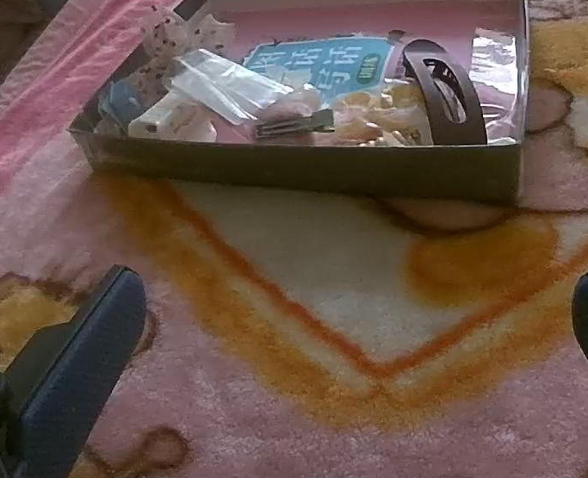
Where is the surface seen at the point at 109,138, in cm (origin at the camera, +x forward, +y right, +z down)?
(33.4, -12.4, -6.2)

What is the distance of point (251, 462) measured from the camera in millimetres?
204

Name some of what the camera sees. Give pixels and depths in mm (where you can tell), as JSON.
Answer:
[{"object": "clear plastic bag", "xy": [226, 83]}, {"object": "brown hair clip", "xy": [446, 92], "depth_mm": 276}, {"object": "blue card", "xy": [330, 71], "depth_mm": 371}, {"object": "shallow dark cardboard box", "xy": [295, 161], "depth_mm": 286}]

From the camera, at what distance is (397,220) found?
27.4 cm

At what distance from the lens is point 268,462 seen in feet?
0.66

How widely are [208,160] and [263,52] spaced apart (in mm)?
154

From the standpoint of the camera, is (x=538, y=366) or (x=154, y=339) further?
(x=154, y=339)

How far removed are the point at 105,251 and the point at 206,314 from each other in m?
0.09

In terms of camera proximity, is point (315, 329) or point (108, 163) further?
point (108, 163)

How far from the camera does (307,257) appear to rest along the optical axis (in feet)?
0.90

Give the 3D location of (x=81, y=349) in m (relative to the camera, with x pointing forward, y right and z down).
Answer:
(0.094, -0.041, 0.022)

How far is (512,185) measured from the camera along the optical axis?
0.25m

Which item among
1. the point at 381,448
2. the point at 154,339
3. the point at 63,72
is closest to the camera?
the point at 381,448

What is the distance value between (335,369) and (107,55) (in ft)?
1.42

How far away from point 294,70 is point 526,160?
0.617 feet

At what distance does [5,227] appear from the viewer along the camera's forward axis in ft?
1.18

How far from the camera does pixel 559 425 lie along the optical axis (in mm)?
178

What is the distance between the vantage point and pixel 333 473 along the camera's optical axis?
0.635 ft
